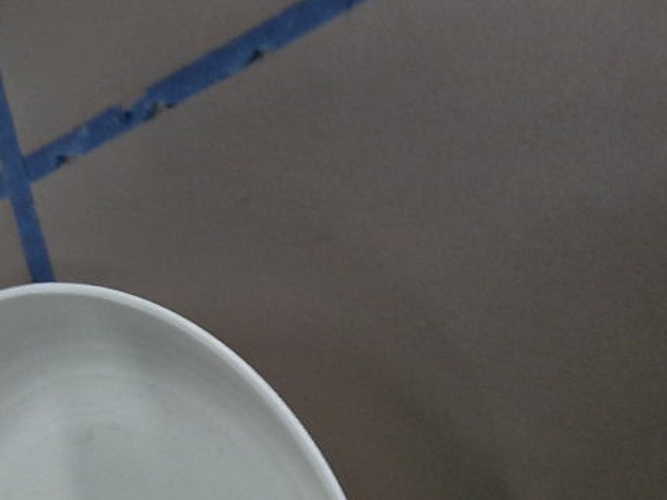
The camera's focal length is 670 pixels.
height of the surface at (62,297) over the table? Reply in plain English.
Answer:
Its height is 24 millimeters.
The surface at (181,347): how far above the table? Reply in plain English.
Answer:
Its height is 15 millimeters.
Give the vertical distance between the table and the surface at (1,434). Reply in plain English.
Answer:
It's 0 millimeters up.
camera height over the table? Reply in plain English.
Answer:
The camera is at 179 millimeters.
